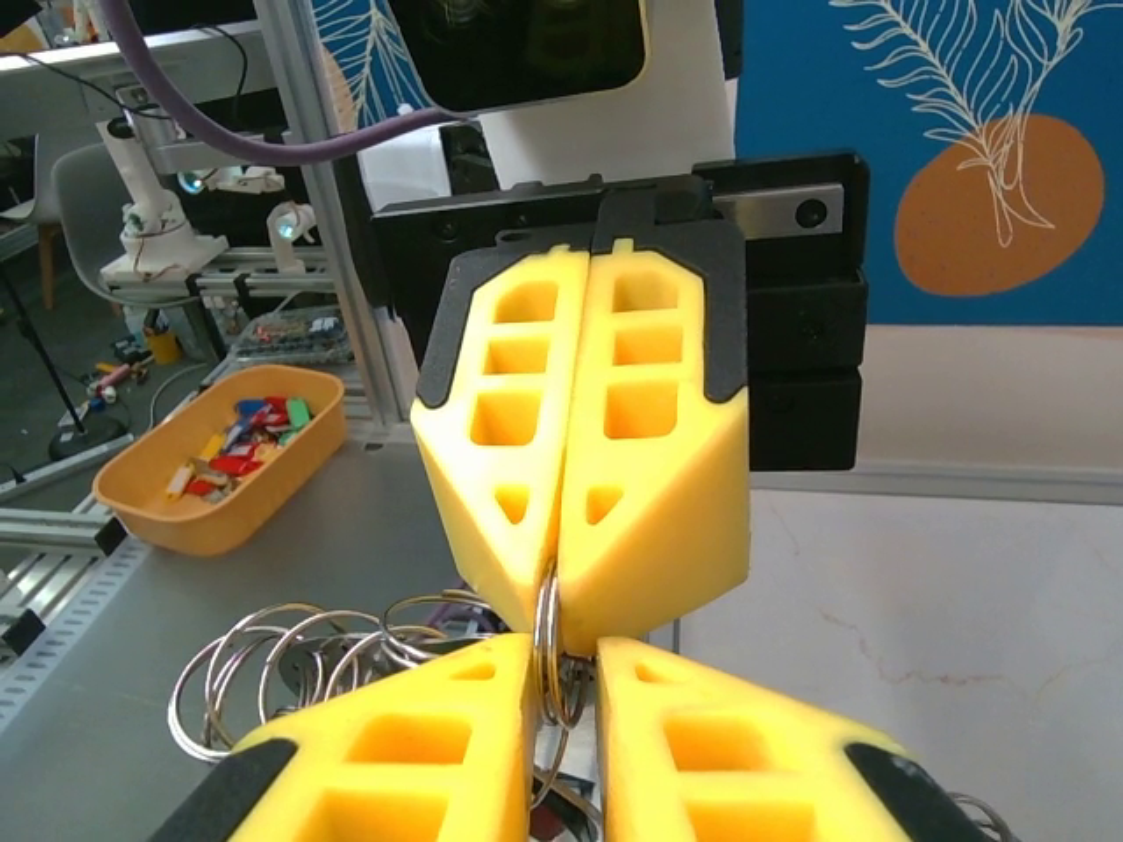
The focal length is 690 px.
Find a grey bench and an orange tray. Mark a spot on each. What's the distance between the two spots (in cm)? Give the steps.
Grey bench: pixel (79, 641), depth ≈ 58.6 cm
Orange tray: pixel (193, 523), depth ≈ 61.2 cm
Difference in the image plane ≈ 12.9 cm
Depth difference = 61.2 - 58.6 = 2.6 cm
Straight-line distance = sqrt(difference in the image plane^2 + depth difference^2) = sqrt(12.9^2 + 2.6^2) = 13.2 cm
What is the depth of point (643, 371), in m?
0.101
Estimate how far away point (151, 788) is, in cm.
47.8
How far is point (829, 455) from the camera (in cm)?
15.6
